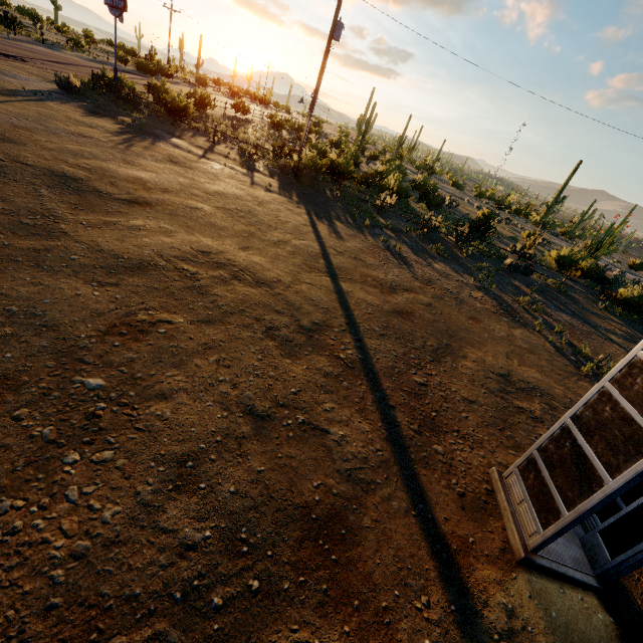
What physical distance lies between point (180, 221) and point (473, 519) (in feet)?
27.5

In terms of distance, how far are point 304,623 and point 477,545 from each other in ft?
7.08

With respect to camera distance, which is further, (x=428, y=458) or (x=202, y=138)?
(x=202, y=138)

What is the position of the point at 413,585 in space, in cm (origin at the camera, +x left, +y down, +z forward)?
(-88, 253, 309)

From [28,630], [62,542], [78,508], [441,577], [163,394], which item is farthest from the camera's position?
[163,394]

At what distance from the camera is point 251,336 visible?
17.5 ft

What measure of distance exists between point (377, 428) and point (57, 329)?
14.6 feet

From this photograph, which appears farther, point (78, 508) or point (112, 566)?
point (78, 508)

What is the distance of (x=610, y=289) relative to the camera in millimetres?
19391

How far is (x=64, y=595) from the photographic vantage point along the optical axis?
229 centimetres

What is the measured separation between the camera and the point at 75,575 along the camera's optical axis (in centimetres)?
239

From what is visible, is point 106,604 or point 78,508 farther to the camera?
point 78,508

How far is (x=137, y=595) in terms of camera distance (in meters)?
2.40

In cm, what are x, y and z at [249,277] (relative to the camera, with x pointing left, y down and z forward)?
(154, -94, 689)

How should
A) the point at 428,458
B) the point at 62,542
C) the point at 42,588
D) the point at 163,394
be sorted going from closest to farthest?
the point at 42,588 → the point at 62,542 → the point at 163,394 → the point at 428,458

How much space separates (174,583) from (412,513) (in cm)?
251

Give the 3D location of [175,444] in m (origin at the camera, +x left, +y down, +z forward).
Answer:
(1.55, 1.30, 3.41)

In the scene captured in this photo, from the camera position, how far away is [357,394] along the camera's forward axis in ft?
16.6

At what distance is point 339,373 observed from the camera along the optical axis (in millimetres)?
5320

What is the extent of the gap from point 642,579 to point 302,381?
193 inches

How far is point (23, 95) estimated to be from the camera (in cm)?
1226

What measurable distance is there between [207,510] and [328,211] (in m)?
13.0

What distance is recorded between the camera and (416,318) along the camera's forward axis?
812 cm
